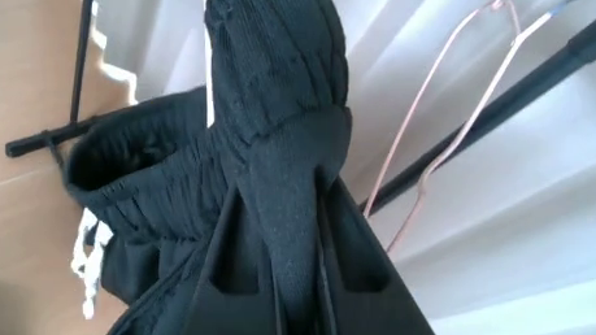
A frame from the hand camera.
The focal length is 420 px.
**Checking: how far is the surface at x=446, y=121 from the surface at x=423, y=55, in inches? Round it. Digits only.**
4

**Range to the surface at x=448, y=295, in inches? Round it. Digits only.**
31

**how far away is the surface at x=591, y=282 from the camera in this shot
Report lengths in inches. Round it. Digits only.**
24

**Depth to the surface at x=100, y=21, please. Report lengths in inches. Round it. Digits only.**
58

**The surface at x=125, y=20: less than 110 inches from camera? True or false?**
true

